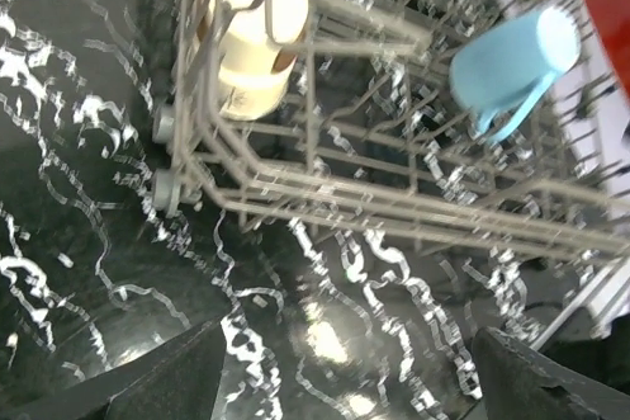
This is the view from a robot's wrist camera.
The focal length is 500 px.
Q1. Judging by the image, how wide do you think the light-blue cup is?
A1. Something like 87 mm.

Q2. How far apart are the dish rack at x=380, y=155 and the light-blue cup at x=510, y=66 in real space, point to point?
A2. Roughly 149 mm.

